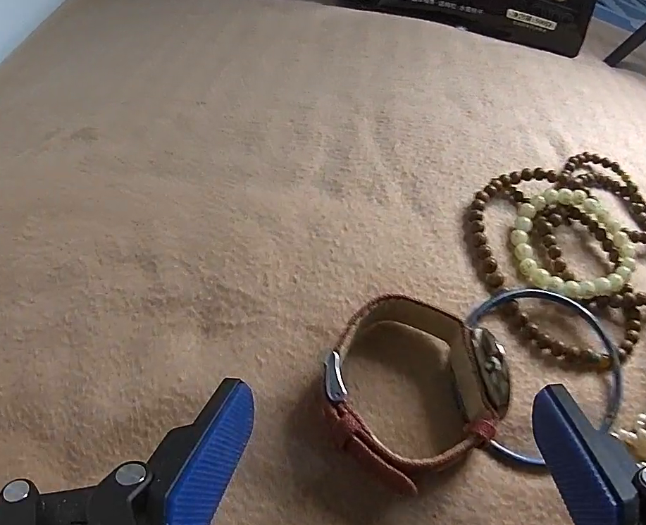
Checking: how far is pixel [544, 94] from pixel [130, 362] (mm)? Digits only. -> 303
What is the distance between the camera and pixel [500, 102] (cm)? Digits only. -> 25.4
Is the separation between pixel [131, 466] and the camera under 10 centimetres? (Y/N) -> Y
